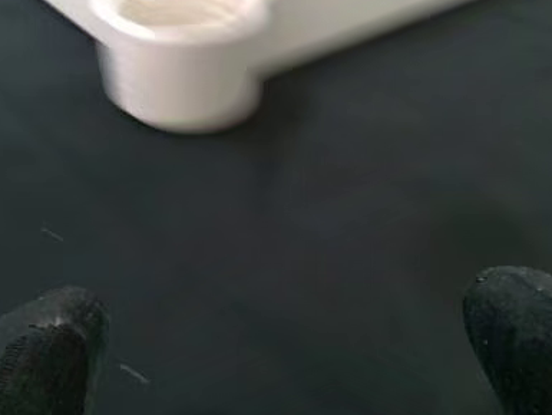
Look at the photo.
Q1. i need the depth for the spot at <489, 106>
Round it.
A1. approx. 0.26 m

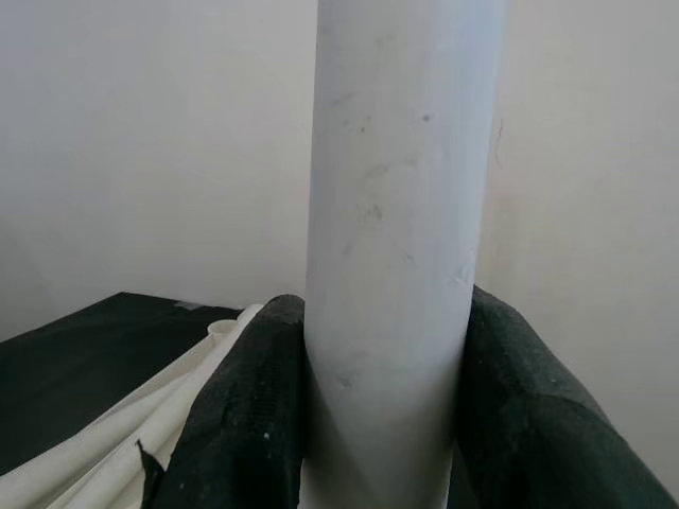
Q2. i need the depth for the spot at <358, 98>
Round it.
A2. approx. 0.06 m

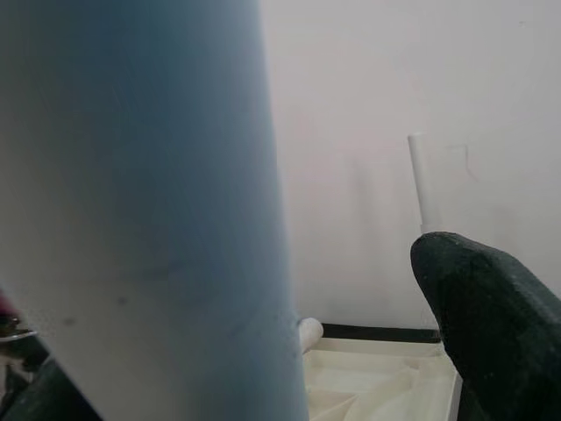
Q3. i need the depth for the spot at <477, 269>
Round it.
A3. approx. 0.07 m

